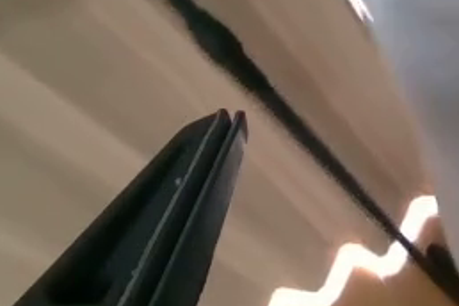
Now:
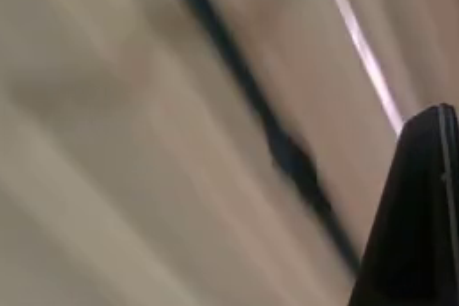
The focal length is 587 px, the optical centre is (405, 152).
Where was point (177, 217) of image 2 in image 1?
[142, 114]
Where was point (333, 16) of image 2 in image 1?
out of view
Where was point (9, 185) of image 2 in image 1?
out of view
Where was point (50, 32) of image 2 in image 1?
out of view
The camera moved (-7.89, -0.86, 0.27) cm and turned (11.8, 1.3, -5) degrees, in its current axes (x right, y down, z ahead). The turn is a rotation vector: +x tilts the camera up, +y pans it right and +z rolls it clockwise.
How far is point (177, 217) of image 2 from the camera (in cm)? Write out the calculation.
In image 1: (142, 114)
Lens distortion: small
Corrected for the turn = (142, 114) rotated by (-11.8, -1.3, 5) degrees = (124, 212)
Parallax in x = 124 - 177 = -53 px
Pixels from centre = 124 - 405 = -281 px
Depth = (focal length * move right - pixels from centre * move ahead) / parallax = (587 * (-7.89) - (-281) * 0.27) / (-53) = (-4631.43 - (-75.87)) / (-53) = -4555.56 / (-53) = 86.0 cm
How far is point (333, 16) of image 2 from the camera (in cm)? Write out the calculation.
In image 1: out of view, so can't triangulate
Depth by eye ≈ 75.9 cm
